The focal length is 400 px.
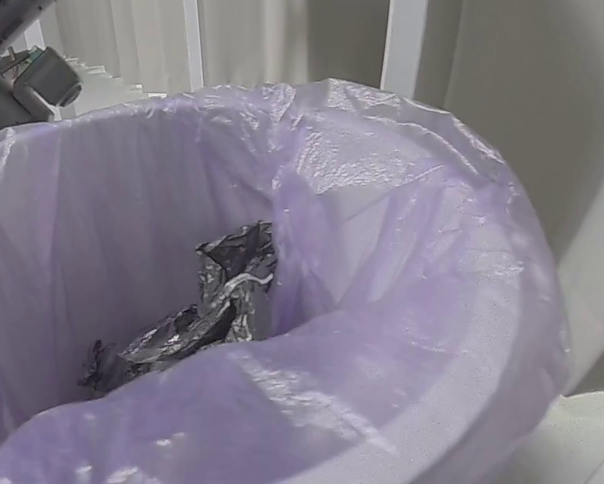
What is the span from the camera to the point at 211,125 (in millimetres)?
214

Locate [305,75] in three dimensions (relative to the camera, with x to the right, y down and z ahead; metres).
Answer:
(0.014, -0.290, 0.732)

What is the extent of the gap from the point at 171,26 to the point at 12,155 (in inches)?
35.99

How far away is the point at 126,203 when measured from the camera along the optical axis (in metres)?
0.221

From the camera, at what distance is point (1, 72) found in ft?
0.776

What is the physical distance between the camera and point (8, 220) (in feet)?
0.558

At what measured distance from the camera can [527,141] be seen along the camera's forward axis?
15.76 inches

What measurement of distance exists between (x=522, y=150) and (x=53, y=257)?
42.1cm

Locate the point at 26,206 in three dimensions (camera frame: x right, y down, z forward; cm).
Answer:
(-13.5, -2.6, 17.8)

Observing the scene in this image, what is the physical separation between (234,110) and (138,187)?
6.7 centimetres

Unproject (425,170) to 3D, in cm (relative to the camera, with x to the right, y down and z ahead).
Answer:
(4.3, -2.6, 14.9)

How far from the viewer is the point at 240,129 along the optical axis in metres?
0.213

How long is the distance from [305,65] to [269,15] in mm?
133

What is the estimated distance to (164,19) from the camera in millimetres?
936

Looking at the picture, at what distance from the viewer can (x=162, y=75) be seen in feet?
3.652

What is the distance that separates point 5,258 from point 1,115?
0.130 meters

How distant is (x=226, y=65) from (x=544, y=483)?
2.789ft

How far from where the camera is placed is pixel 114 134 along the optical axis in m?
0.204

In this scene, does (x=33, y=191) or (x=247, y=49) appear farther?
(x=247, y=49)
